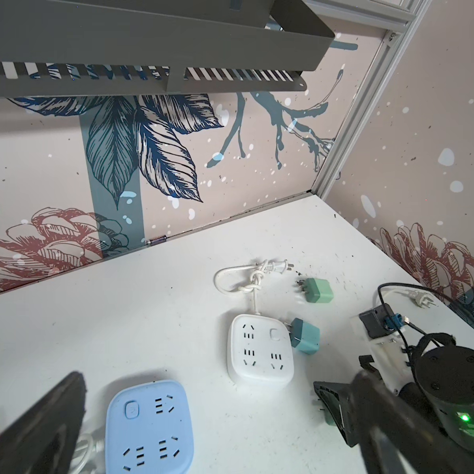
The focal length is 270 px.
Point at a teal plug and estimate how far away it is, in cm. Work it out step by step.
Position in the image: (303, 333)
Edges: (290, 330), (318, 343)
Size in pixels = sqrt((318 - 290)^2 + (343 - 330)^2) = 31 px
Real size: about 4.9 cm
Distance from the camera = focal length * real size / size in pixels = 270 * 4.9 / 31 = 42.7 cm
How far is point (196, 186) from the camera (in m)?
0.568
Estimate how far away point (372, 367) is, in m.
0.392
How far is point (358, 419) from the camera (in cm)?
9.0
